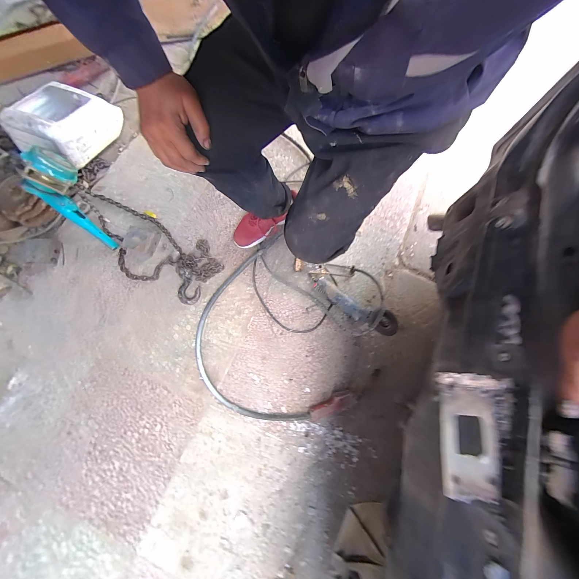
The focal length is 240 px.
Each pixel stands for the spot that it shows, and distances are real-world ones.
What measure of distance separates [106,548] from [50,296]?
765 millimetres

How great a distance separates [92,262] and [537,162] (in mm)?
1207

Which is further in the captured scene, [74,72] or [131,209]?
[74,72]

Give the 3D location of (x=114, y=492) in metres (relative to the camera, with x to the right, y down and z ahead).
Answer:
(-0.500, 0.579, 0.698)

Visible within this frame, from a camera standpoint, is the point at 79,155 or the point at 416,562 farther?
the point at 79,155

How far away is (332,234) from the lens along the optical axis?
0.510 meters

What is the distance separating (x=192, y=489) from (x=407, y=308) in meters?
0.887

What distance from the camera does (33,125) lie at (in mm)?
795

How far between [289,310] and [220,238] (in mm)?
376

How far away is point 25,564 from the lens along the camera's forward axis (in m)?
0.653

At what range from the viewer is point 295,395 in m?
0.772

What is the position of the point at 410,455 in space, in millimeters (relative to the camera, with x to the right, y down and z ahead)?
(259, 358, 526)

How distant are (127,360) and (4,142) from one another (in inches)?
42.89

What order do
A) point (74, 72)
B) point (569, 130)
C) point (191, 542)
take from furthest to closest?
point (74, 72) > point (191, 542) > point (569, 130)

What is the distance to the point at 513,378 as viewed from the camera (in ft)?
1.066

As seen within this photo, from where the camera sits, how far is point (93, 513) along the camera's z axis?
0.684 meters

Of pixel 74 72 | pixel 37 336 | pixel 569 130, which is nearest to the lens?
pixel 569 130

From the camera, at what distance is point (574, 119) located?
37.5 centimetres

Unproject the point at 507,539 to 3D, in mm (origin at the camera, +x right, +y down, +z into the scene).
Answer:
(245, 281, 275)

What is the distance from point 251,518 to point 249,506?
26mm

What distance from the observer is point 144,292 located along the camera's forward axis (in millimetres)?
854

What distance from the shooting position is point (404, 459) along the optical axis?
1.770 ft

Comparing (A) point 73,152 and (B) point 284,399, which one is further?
(A) point 73,152
